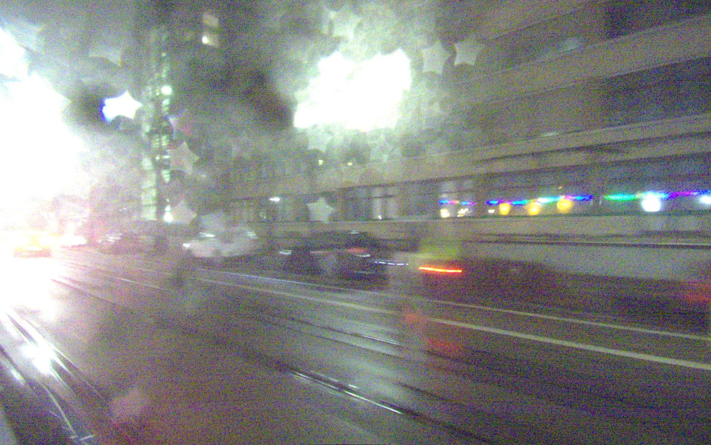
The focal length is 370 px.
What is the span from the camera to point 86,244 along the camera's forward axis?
3290 cm

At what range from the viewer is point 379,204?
2803cm

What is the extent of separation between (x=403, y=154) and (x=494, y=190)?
6861 millimetres

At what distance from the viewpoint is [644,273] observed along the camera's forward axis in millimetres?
10106

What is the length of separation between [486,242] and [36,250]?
25.8 m

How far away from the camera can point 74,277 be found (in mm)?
12208

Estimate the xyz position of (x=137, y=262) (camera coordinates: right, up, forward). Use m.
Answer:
(-11.07, -2.07, 19.25)

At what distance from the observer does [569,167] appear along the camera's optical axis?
19.4 meters

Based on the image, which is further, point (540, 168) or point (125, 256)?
point (125, 256)

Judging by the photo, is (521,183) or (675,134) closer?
(675,134)

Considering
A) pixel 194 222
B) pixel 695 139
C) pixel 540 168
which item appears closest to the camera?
pixel 695 139

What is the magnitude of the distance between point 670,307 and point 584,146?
1387 centimetres

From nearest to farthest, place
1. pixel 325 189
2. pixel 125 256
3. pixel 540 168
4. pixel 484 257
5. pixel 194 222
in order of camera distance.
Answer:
pixel 484 257, pixel 540 168, pixel 125 256, pixel 325 189, pixel 194 222

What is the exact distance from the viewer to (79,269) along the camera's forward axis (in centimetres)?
1502

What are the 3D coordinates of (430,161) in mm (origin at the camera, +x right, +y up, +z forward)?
(5332, 3866, 24533)

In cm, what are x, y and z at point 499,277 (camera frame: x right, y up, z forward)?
(334, -121, 825)

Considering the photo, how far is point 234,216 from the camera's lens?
40452 millimetres

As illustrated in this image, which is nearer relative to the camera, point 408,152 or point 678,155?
point 678,155

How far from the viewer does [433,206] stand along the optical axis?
2497cm

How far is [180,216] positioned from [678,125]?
3902 centimetres

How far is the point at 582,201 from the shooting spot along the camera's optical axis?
19.3 meters

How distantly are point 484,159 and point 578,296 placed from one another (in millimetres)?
15669

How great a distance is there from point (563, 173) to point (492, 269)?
1425 cm
